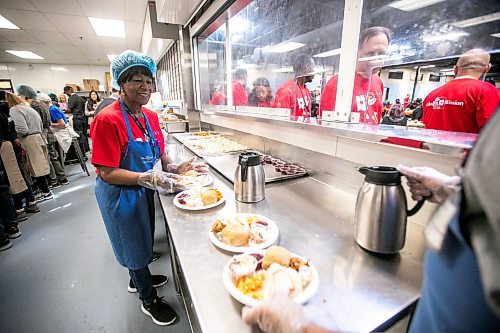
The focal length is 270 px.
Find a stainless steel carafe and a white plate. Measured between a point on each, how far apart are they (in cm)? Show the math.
Stainless steel carafe: at (382, 210), depth ≈ 85.7 cm
White plate: at (256, 302), depth ≈ 68.2 cm
Gap across the image ≈ 44.7 cm
Depth gap = 85.7 − 68.2 = 17.5 cm
Straight-line distance = √(gap across the image² + depth gap²) = √(44.7² + 17.5²) = 48.0 cm
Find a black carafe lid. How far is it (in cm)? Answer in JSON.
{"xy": [381, 175], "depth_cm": 87.8}
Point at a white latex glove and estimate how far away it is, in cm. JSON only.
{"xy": [429, 183], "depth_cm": 78.9}
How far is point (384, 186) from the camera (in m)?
0.86
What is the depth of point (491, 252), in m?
0.39
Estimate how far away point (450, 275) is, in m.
0.48
